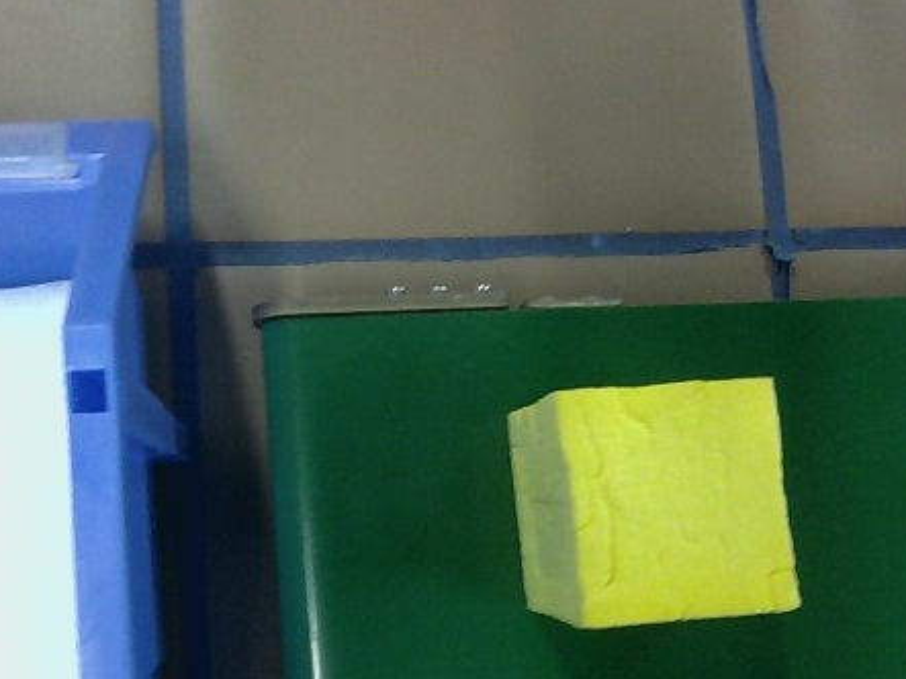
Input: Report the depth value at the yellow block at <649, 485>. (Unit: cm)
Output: Its depth is about 24.7 cm.
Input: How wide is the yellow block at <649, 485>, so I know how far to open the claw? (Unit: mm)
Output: Something like 76 mm.
